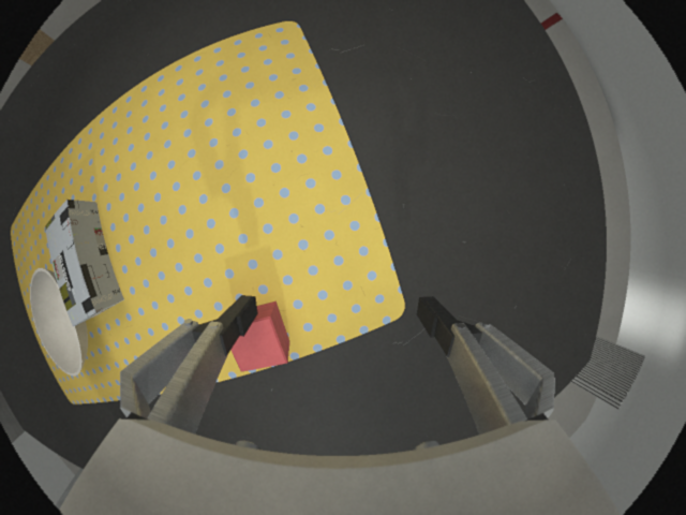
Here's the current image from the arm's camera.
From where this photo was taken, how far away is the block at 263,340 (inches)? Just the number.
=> 5.4
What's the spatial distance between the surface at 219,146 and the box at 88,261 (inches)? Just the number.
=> 5.8
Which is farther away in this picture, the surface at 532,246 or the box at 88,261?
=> surface at 532,246
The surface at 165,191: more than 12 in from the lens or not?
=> No.
